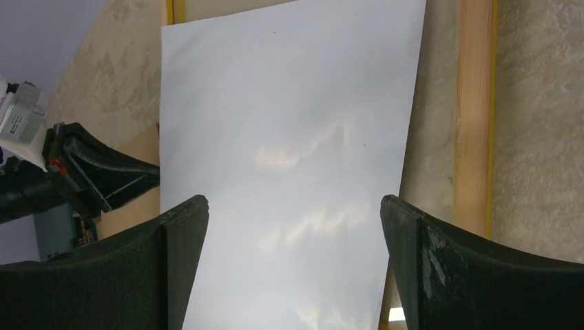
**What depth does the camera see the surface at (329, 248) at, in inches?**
9.9 inches, roughly.

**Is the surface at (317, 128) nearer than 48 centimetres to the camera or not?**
Yes.

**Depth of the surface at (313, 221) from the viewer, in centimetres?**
It's 25.9 centimetres away.

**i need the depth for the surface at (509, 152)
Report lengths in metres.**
The surface at (509, 152) sits about 0.170 metres away.

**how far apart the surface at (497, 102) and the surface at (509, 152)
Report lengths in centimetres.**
Approximately 3.0 centimetres.

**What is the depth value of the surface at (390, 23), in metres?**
Depth: 0.206 metres.

